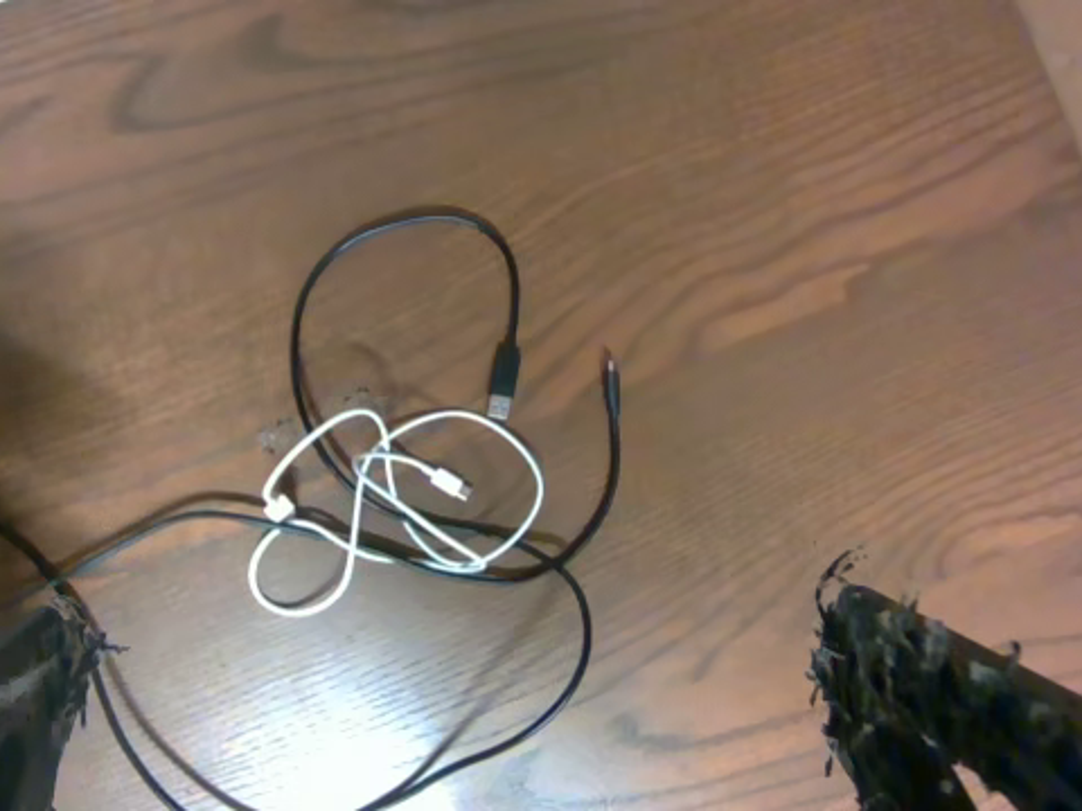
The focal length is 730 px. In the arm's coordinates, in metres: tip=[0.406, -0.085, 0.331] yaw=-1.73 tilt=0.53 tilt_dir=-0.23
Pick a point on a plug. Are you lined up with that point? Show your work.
Plug: at (506, 386)
Where the gripper would land: (411, 521)
Gap right in the picture ≈ 0.055 m
Gap up in the picture ≈ 0.081 m
Picture right, in the arm's axes = (cos(yaw), sin(yaw)) = (cos(-1.73), sin(-1.73)) = (-0.159, -0.987)
Picture up, in the arm's axes = (-sin(yaw), cos(yaw)) = (0.987, -0.159)
Move = gap right × picture right + gap up × picture up = 0.055 × (-0.159, -0.987) + 0.081 × (0.987, -0.159) = (0.071, -0.067) m
New position = tip + move = (0.406, -0.085) + (0.071, -0.067) = (0.477, -0.152) m
Distance to move = √(0.071² + (-0.067)²) = 0.098 m
Lined up (within 0.02 m)? 0.098 ≥ 0.02, so no
